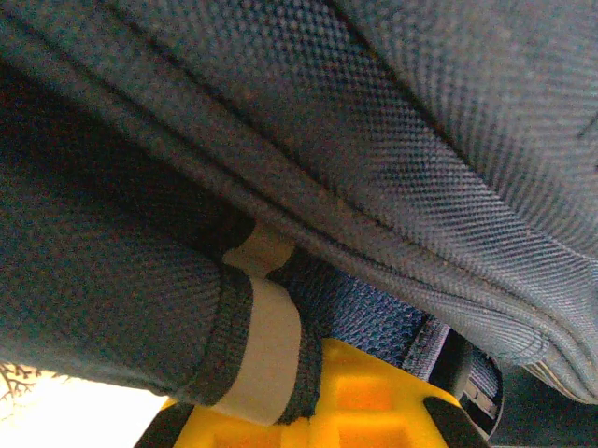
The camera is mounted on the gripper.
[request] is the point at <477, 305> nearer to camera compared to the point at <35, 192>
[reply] nope
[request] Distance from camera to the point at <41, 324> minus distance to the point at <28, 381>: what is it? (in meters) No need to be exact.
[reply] about -0.04 m
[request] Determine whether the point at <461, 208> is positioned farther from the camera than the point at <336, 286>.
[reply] nope
